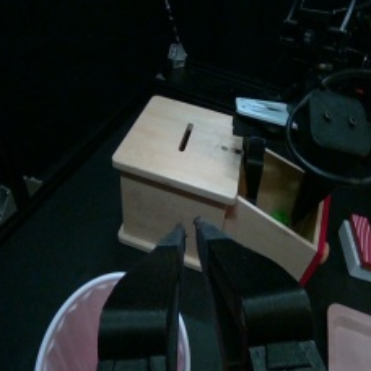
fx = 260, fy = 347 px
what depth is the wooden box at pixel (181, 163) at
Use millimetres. ~321mm
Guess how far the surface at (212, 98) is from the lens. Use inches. ~29.2in
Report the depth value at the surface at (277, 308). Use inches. ~2.8in
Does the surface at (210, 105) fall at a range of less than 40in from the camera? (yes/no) Yes
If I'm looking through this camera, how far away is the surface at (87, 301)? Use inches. ~7.9in
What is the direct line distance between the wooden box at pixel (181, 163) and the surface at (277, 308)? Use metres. ~0.256m
